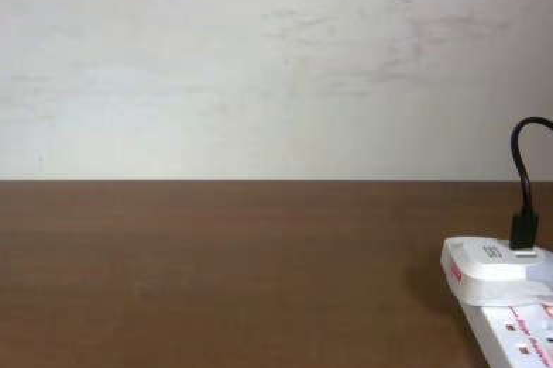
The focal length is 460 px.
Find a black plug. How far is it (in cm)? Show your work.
Position in the image: (522, 234)
Edge pixels: (521, 249), (528, 207)
Span in pixels = √((528 - 521)² + (249 - 207)²) = 43 px
Physical span ≈ 3.1 cm
Depth = focal length · physical span / span in pixels = 460 · 3.1 / 43 = 33.2 cm
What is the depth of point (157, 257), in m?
0.471
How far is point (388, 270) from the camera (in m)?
0.426
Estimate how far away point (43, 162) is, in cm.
66.2
